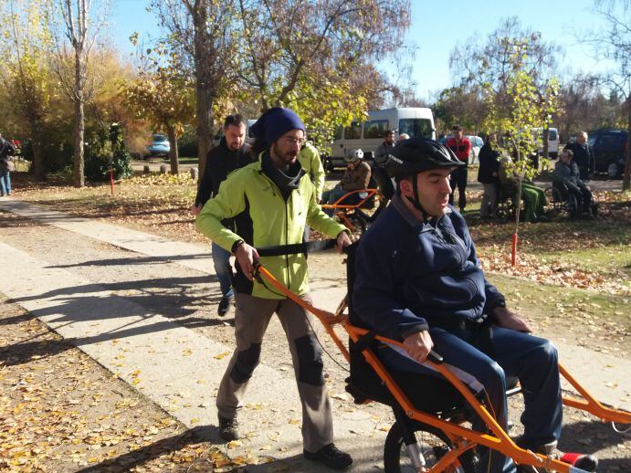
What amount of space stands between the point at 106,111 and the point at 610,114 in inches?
1849

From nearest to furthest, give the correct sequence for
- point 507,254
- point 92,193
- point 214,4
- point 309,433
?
point 309,433 → point 507,254 → point 214,4 → point 92,193

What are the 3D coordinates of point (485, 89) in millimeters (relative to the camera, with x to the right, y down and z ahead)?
(3105, -2696, 11490)

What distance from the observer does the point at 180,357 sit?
18.9 ft

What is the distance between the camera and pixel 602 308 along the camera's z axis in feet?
23.6

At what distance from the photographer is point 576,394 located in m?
4.85

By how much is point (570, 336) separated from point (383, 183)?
130 inches

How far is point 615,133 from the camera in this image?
80.3ft

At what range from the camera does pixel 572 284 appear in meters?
8.69

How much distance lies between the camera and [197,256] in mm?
10622

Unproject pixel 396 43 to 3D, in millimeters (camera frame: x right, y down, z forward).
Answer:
(1982, -4712, 15302)

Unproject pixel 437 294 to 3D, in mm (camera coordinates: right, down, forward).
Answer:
(576, 273, 2954)

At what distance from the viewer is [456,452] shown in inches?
109

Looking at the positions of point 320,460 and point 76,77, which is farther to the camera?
point 76,77

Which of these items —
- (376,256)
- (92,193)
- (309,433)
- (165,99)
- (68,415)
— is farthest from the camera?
(165,99)

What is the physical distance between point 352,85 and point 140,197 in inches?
341

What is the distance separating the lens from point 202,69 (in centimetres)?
1542

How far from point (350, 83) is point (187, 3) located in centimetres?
442

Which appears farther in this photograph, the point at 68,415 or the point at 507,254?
the point at 507,254

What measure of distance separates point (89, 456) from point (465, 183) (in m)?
13.2

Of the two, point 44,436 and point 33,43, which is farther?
point 33,43

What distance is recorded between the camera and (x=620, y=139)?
954 inches

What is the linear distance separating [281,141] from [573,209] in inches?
456
